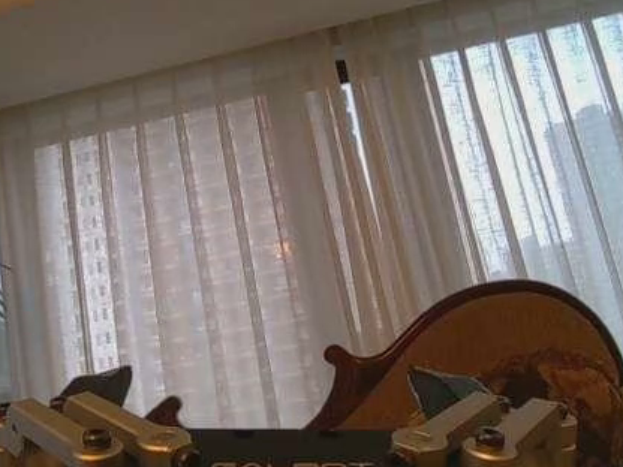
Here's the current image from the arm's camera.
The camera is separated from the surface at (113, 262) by 2.58 m.
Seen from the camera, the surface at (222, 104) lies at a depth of 2.69 m.
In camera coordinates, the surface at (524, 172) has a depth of 2.56 m.
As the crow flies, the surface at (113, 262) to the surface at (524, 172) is 1.83 m.
